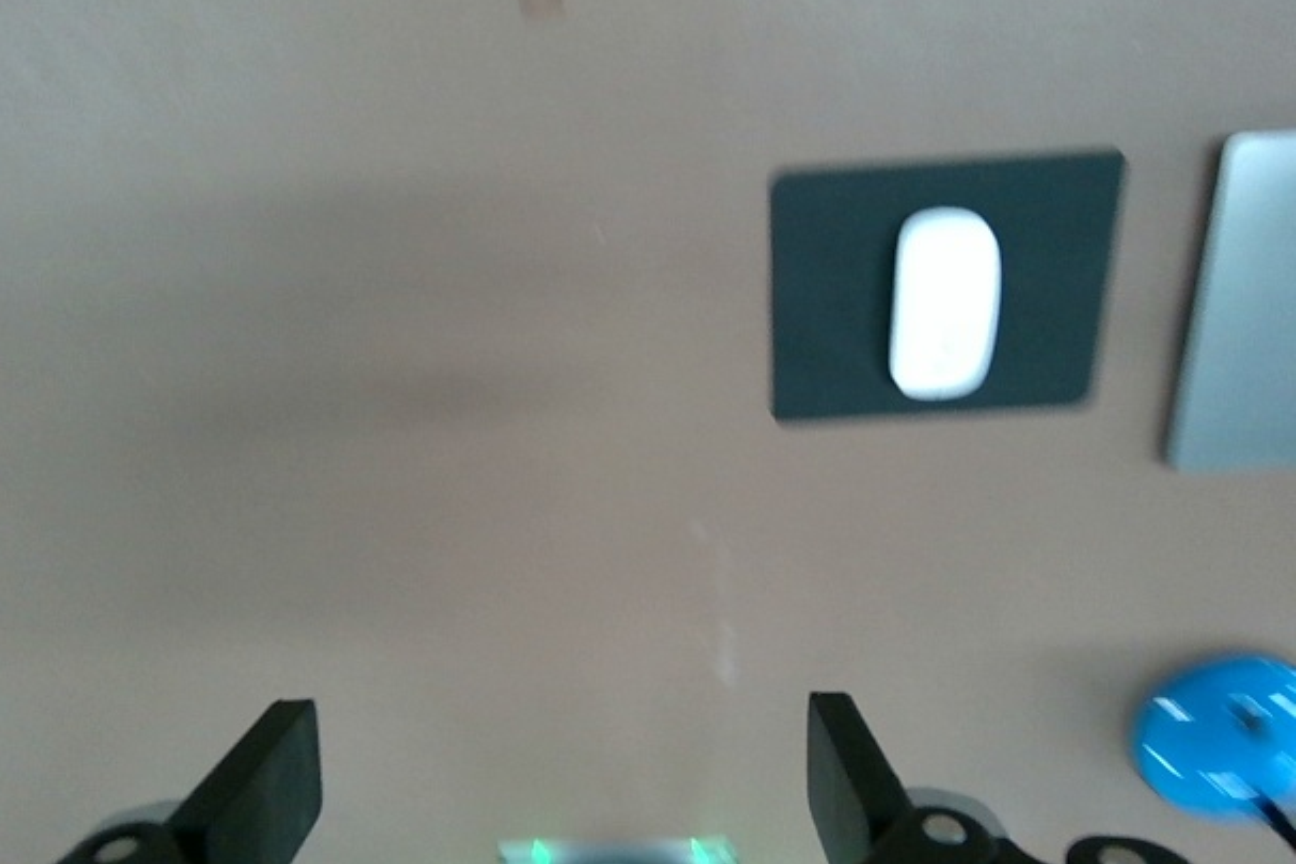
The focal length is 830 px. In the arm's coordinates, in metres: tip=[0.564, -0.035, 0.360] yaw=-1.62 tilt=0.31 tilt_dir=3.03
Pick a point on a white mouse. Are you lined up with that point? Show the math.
White mouse: pixel (946, 272)
Where the gripper would land: (612, 268)
Gap right in the picture ~ 0.196 m
Gap up in the picture ~ -0.002 m
Picture right, in the arm's axes = (cos(yaw), sin(yaw)) = (cos(-1.62), sin(-1.62)) = (-0.049, -0.999)
Picture up, in the arm's axes = (-sin(yaw), cos(yaw)) = (0.999, -0.049)
Move = gap right * picture right + gap up * picture up = 0.196 * (-0.049, -0.999) + (-0.002) * (0.999, -0.049) = (-0.012, -0.196) m
Goal = tip + move = (0.564, -0.035) + (-0.012, -0.196) = (0.552, -0.231) m
Length of the move = sqrt((-0.012)**2 + (-0.196)**2) = 0.196 m
Lined up (within 0.02 m)? 0.196 >= 0.02, so no
